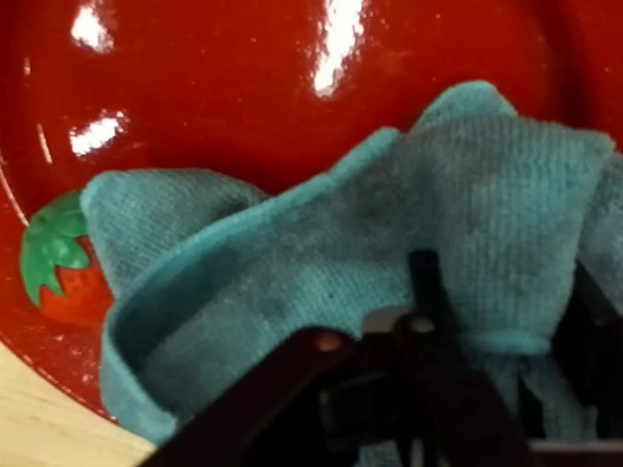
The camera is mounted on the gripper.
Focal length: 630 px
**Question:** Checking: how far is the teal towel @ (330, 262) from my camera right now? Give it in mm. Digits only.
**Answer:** 160

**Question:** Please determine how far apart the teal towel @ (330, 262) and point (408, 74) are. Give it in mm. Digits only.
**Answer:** 66

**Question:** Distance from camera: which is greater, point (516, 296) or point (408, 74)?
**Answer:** point (408, 74)

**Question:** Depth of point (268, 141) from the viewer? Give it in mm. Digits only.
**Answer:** 207

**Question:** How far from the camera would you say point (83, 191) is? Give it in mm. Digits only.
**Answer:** 198

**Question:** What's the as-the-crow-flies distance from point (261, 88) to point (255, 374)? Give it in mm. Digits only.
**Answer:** 114

